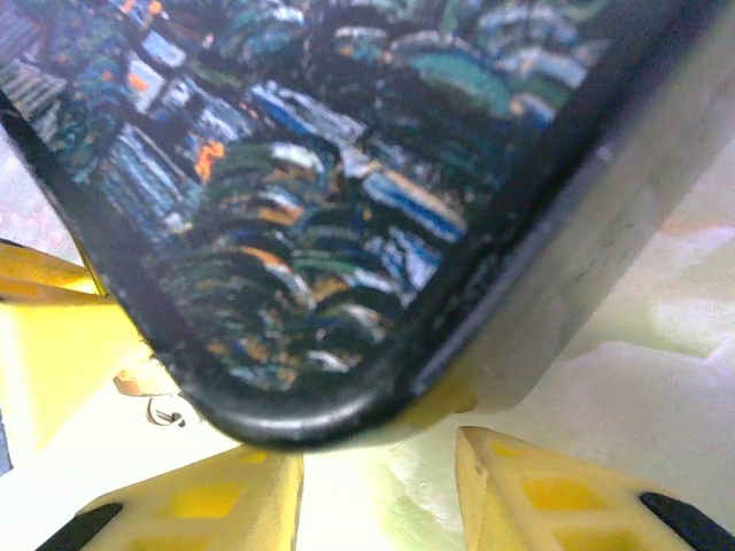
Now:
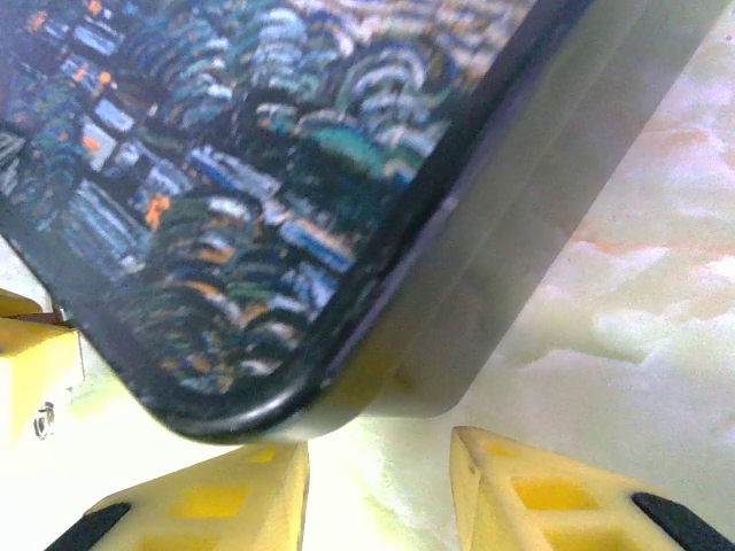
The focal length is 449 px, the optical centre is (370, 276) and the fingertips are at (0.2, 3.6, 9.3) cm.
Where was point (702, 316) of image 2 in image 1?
out of view
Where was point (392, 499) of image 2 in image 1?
[427, 501]
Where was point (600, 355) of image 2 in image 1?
[659, 348]
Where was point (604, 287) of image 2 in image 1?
[665, 272]
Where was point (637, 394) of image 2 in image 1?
[703, 392]
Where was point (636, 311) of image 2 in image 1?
[701, 299]
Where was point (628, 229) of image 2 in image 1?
[691, 206]
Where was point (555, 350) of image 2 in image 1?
[604, 343]
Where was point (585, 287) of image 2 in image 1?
[643, 272]
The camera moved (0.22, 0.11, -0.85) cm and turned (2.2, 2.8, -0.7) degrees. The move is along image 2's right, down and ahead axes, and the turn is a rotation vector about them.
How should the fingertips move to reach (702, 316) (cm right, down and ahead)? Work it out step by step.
Match in image 1: out of view, so can't triangulate
Depth ≈ 10.0 cm
Right of the camera = (x − centre x) × depth / focal length = (702 − 370) × 10.0 / 449 = 7.4 cm
Down from the camera = (y − centre y) × depth / focal length = (316 − 276) × 10.0 / 449 = 0.9 cm
From the fingertips = (right, down, depth) − fingertips = (7.4, 0.9, 10.0) − (0.2, 3.6, 9.3) = (7.2, -2.7, 0.7) cm
Between the fingers? no
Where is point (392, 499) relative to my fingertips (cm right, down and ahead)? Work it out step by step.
Match in image 1: (427, 501)
Lens distortion: small
Corrected for the turn = (427, 501) rotated by (-2.2, -2.8, 0.7) degrees = (403, 522)
Disparity in y = 522 − 499 = 23 px
Pixels from centre = 522 − 276 = 246 px
Depth = (focal length × move down − pixels from centre × move ahead) / disparity = (449 × 0.11 − 246 × (-0.85)) / 23 = (49.39 − (-209.1)) / 23 = 258.49 / 23 = 11.2 cm
Right of the camera = (x − centre x) × depth / focal length = (392 − 370) × 11.2 / 449 = 0.5 cm
Down from the camera = (y − centre y) × depth / focal length = (499 − 276) × 11.2 / 449 = 5.6 cm
From the fingertips = (right, down, depth) − fingertips = (0.5, 5.6, 11.2) − (0.2, 3.6, 9.3) = (0.3, 2.0, 1.9) cm
Between the fingers? no
